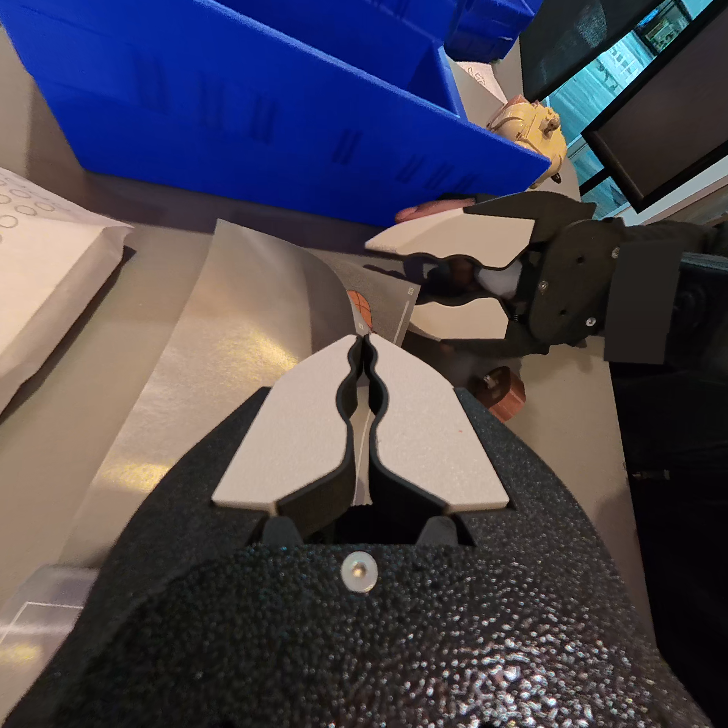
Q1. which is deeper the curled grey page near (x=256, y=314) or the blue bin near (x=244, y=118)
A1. The curled grey page

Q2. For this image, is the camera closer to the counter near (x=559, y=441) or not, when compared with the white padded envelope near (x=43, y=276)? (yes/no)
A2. No

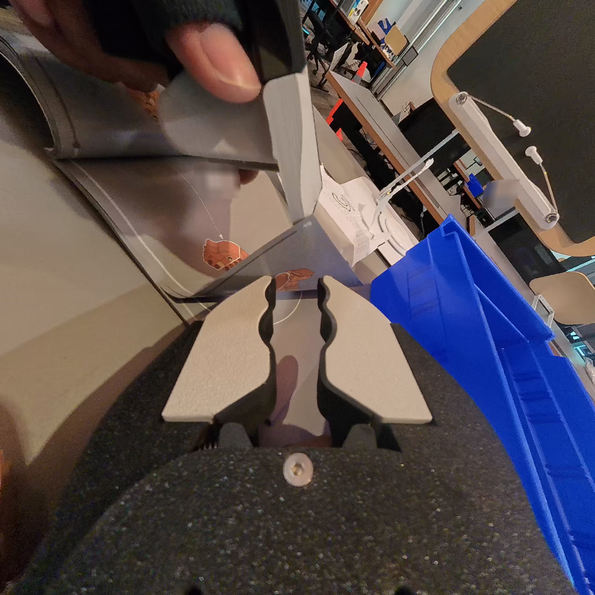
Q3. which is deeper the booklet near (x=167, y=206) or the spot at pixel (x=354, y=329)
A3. The booklet near (x=167, y=206)

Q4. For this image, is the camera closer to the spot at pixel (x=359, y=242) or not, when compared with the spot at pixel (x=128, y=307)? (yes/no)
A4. No

